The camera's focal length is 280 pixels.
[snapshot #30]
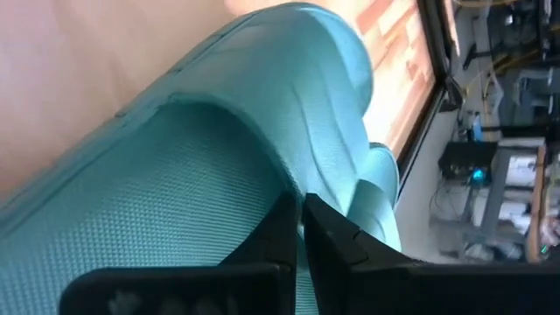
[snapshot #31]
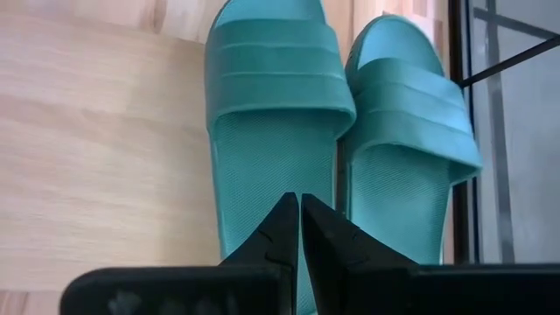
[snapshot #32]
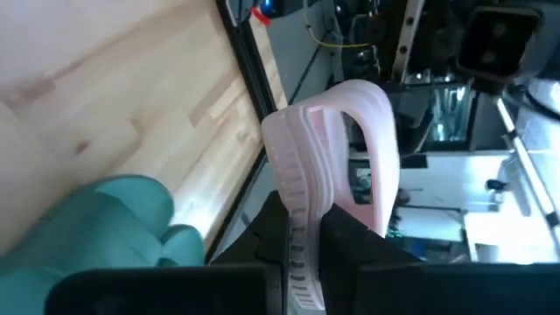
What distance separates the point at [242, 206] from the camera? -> 0.58 m
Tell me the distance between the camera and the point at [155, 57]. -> 0.40 m
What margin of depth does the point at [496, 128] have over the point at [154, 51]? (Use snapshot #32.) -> 3.68 m
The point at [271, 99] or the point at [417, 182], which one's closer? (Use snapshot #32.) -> the point at [271, 99]
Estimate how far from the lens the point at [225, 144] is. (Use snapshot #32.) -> 0.56 m
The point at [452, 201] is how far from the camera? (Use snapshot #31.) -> 0.32 m
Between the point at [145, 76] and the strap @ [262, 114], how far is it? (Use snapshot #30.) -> 0.06 m
